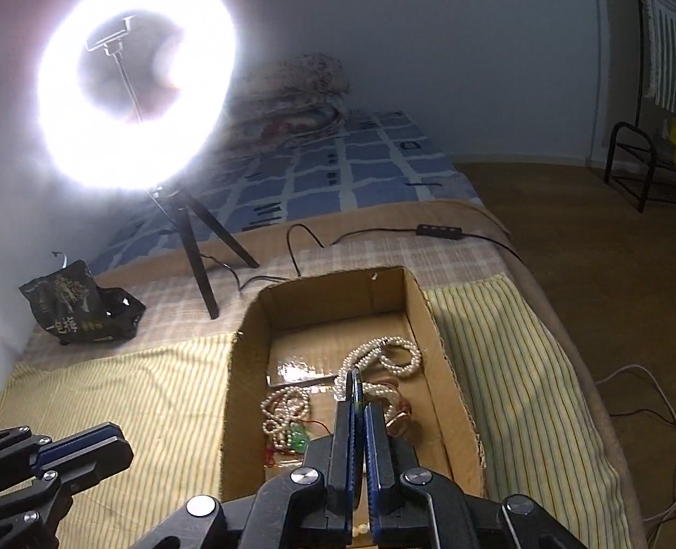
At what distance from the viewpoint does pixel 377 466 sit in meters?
0.08

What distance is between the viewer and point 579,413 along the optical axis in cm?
22.5

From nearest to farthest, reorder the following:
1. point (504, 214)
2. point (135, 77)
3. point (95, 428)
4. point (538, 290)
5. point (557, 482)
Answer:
point (95, 428), point (557, 482), point (135, 77), point (538, 290), point (504, 214)

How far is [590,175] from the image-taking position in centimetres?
140.8

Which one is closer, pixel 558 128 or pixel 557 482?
pixel 557 482

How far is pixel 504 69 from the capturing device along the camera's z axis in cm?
127.9

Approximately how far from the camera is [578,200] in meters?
1.20

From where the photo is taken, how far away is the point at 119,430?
13.3 centimetres

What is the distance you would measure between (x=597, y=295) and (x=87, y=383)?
1208 mm

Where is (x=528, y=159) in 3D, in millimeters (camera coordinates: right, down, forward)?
(1044, -684, 1562)

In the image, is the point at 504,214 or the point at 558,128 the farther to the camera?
the point at 558,128

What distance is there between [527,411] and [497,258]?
23.2cm

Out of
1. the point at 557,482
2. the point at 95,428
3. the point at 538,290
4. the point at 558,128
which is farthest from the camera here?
the point at 558,128

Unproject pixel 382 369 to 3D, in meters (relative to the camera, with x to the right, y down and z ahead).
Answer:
(0.043, 0.090, 0.306)

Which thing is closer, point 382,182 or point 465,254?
point 465,254

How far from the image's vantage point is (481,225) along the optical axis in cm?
49.5

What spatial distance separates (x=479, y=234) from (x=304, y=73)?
0.81 meters

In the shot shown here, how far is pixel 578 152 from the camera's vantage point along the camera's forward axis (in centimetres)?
148.3

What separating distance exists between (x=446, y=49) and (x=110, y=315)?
1.65 meters

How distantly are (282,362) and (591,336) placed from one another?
781 mm

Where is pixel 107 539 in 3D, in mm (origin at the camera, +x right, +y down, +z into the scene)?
(-246, 254, 193)

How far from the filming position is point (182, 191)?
398 mm

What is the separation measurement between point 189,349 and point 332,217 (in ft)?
1.09
